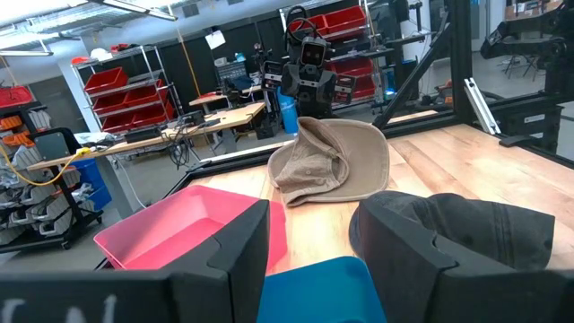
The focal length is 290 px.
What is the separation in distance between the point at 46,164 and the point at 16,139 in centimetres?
30.4

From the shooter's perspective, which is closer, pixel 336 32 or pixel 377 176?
pixel 377 176

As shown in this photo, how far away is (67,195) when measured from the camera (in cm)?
264.9

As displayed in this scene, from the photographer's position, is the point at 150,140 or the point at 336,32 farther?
the point at 336,32

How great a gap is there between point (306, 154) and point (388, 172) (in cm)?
15.2

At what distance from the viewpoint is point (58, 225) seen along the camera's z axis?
2.564m

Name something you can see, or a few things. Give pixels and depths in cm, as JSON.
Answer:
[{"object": "tan hat", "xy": [333, 161], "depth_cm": 54.4}, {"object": "pink bin", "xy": [179, 230], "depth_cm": 54.8}]

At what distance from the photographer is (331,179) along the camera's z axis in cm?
54.2

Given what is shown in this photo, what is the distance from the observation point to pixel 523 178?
44.6 cm

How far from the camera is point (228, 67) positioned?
3585 mm

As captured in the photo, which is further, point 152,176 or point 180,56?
point 180,56

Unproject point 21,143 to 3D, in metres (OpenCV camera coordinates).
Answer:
(-2.116, -0.168, 2.266)

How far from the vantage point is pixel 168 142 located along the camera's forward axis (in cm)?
208.6

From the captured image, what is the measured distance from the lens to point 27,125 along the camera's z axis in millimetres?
2286

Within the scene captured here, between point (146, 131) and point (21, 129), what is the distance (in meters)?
1.035

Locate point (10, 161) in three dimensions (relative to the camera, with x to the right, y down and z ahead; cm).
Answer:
(-215.6, -1.9, 222.0)

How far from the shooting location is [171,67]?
167.93 inches

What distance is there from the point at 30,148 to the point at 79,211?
76.3cm
